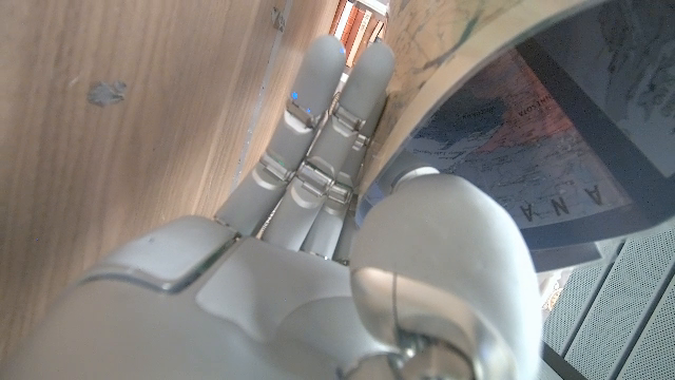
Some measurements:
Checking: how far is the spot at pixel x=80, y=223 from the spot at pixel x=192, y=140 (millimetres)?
Around 108 millimetres.
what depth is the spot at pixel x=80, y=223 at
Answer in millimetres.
Maybe 158 millimetres.
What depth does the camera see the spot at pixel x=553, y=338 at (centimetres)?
Somewhere near 127.8 centimetres.
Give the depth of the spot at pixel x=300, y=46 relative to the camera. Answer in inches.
17.0 inches.
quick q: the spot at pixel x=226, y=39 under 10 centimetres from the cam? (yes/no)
No
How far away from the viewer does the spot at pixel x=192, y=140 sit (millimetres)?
237 millimetres from the camera.
